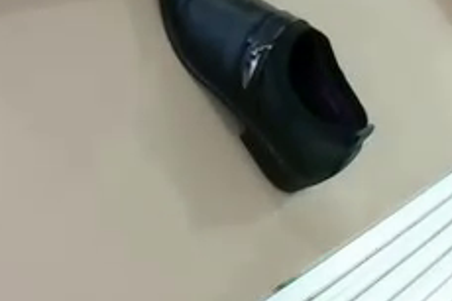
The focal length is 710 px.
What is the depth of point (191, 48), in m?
0.63
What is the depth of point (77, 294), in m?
0.51
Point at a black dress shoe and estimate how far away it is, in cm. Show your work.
Position in the image: (262, 60)
Edges: (209, 87), (299, 20)
Span in pixels = √((299 − 209)² + (87 − 20)²) = 112 px
Real span ≈ 9.9 cm
Distance from the camera = focal length × real span ÷ span in pixels = 710 × 9.9 ÷ 112 = 62.8 cm
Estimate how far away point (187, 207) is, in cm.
58.9
